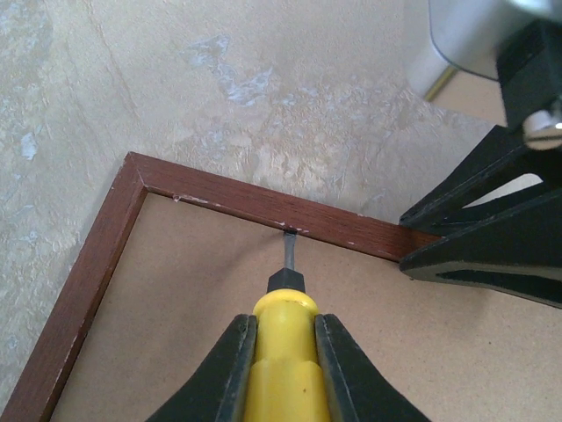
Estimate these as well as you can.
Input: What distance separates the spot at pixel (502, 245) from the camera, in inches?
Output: 4.0 inches
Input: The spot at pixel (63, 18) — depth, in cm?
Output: 21.1 centimeters
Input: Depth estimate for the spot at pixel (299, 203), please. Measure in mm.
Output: 163 millimeters
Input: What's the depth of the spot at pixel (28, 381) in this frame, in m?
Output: 0.141 meters
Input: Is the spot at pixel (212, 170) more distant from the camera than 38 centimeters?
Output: nope
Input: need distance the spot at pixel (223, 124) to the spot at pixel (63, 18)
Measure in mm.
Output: 127 millimeters
